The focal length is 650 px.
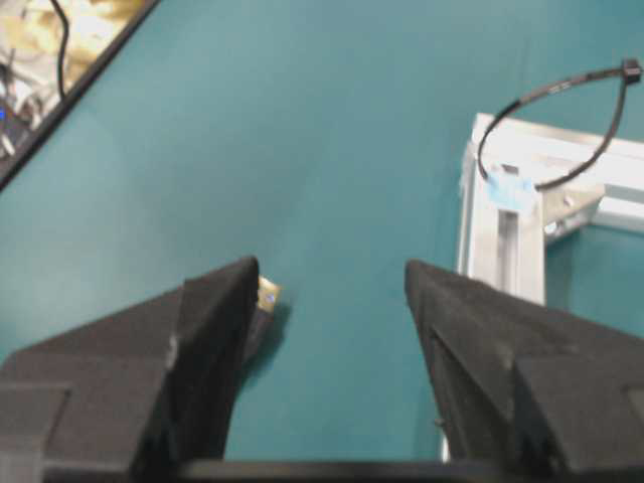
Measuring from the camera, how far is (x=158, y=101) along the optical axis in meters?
0.33

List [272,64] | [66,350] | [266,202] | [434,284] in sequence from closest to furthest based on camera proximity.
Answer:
[66,350], [434,284], [266,202], [272,64]

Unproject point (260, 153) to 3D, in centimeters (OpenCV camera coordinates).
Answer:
(-2.8, -4.7, 31.5)

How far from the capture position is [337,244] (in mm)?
285

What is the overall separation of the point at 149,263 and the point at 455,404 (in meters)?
0.18

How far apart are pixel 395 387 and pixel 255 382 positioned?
2.07 inches

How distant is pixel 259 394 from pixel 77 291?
0.09 meters

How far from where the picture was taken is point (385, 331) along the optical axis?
0.26 meters

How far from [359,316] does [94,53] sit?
0.669 feet

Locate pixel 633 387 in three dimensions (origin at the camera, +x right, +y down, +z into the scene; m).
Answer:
(0.036, 0.016, 0.075)

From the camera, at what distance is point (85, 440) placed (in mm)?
66

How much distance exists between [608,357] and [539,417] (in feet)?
0.05

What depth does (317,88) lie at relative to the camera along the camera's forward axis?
347mm

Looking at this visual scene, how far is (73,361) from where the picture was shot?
0.08 meters

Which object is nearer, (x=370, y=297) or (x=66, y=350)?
(x=66, y=350)

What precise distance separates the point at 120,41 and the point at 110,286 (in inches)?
6.30

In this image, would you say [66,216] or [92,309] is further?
[66,216]

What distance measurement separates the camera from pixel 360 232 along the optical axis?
0.29 meters

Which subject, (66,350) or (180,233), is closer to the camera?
(66,350)

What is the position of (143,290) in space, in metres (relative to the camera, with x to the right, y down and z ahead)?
(-0.070, 0.016, 0.264)

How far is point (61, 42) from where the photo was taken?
33.8 centimetres

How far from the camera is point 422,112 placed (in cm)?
34.1

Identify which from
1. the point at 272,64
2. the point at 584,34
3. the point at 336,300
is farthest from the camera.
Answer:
the point at 584,34
